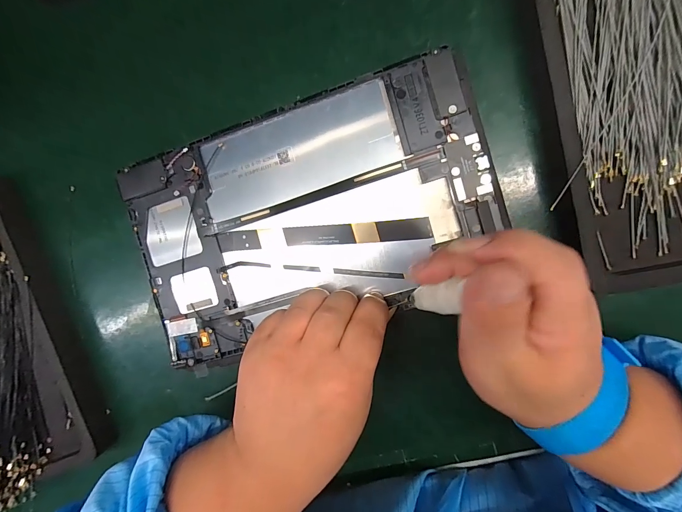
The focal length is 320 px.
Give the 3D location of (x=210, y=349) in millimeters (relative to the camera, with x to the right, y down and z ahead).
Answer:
(-93, 66, 230)

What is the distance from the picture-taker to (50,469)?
265 mm

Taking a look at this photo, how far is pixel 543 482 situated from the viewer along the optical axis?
0.207 m

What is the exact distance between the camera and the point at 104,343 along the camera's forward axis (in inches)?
10.81

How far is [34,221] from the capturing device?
259 mm

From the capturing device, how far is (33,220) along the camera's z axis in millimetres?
259

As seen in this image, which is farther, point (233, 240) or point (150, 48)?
point (150, 48)

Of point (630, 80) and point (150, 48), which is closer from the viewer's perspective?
point (630, 80)

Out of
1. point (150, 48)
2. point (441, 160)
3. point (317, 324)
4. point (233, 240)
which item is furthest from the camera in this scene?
point (150, 48)

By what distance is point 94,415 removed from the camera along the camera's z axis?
0.264m

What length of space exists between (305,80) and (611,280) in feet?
0.782

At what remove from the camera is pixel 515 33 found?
0.212m

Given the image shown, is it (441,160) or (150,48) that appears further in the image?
(150,48)

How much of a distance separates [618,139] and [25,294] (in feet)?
1.420

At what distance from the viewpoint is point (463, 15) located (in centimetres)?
21.6

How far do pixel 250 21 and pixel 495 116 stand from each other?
0.194 meters

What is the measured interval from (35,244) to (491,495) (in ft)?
1.254

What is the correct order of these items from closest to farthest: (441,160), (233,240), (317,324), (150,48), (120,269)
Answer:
(317,324), (441,160), (233,240), (150,48), (120,269)

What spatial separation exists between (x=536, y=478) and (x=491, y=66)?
27.4 cm

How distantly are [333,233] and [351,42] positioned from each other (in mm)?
135

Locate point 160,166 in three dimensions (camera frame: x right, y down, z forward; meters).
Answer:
(-0.124, -0.061, 0.222)

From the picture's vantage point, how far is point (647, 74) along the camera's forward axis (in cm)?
18.7

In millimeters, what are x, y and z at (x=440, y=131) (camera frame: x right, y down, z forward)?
(60, -76, 196)
